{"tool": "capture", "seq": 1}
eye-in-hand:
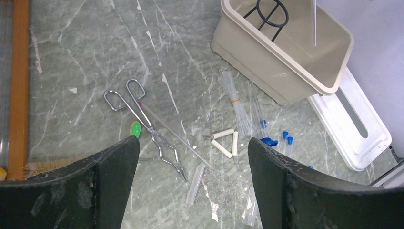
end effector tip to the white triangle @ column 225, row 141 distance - 12.4 inches.
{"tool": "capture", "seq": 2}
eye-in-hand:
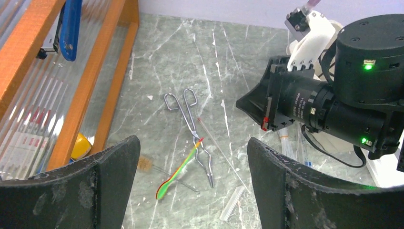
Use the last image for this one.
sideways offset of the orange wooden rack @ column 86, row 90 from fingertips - 6.3 inches to the left.
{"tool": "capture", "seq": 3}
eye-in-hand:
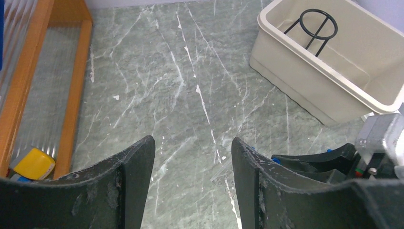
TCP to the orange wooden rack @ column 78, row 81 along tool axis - 9.3 inches.
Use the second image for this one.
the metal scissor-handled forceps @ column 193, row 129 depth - 18.7 inches.
